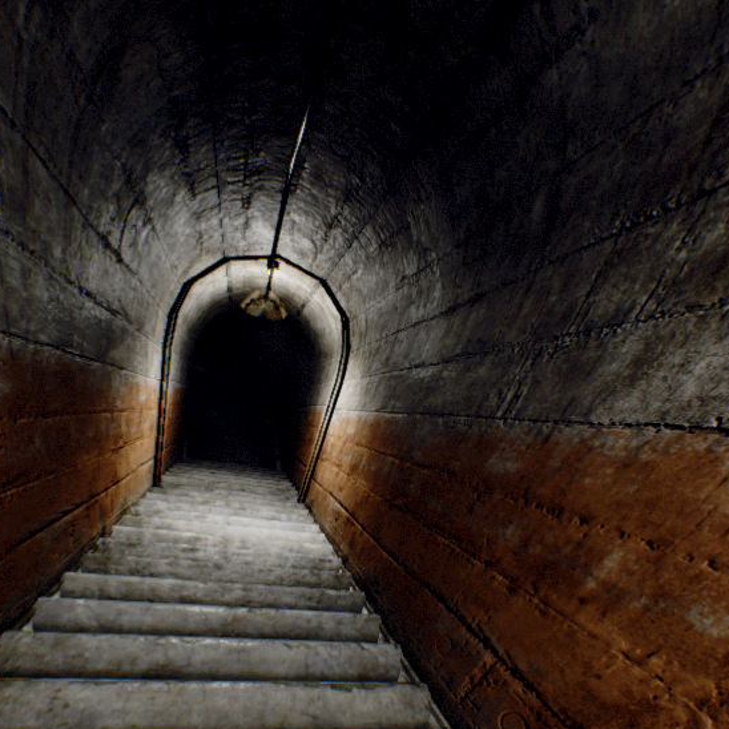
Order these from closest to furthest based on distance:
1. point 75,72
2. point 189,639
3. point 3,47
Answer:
point 3,47
point 75,72
point 189,639

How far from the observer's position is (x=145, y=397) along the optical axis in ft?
11.2

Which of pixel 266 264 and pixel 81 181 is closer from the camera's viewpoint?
pixel 81 181

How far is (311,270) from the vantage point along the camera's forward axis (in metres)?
3.76

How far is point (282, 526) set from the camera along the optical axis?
3.93m

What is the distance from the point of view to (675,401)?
1.02m

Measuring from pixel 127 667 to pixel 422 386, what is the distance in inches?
72.6

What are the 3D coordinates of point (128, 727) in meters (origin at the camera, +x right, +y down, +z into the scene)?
(-0.78, 1.20, 1.32)

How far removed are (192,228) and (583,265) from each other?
2.37 m

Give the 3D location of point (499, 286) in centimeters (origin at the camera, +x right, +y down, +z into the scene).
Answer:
(55, -32, 181)

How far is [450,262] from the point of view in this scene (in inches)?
85.3

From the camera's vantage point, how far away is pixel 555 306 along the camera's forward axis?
148 cm

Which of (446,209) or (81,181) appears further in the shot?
(446,209)

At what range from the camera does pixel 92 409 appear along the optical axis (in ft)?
7.15

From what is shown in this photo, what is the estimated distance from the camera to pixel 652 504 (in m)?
1.02

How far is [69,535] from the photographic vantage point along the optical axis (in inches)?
84.7

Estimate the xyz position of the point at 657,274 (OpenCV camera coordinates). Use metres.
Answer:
(0.74, -0.23, 1.14)

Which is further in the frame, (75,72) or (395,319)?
(395,319)

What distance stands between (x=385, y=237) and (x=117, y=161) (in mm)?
1438

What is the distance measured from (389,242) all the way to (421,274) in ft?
1.05

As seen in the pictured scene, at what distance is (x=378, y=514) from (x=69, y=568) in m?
1.78

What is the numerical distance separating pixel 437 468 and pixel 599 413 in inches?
37.6

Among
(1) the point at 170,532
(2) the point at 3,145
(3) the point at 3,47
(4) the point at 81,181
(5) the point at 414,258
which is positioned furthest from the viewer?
(1) the point at 170,532
